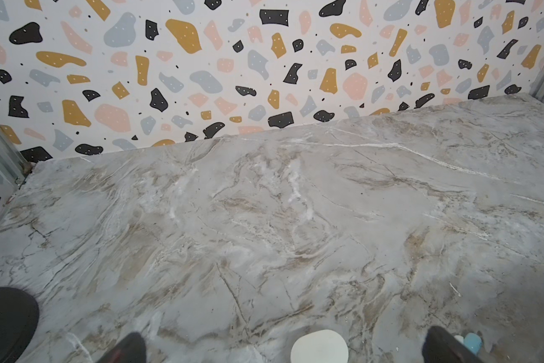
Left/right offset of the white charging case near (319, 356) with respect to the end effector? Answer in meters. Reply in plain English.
Lining my fingers up with the white charging case near (319, 356) takes a sideways move of 0.035 m right.
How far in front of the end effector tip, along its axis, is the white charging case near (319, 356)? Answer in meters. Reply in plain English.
Moving straight along its axis, the tool tip reaches the level of the white charging case near (319, 356) after 0.115 m.
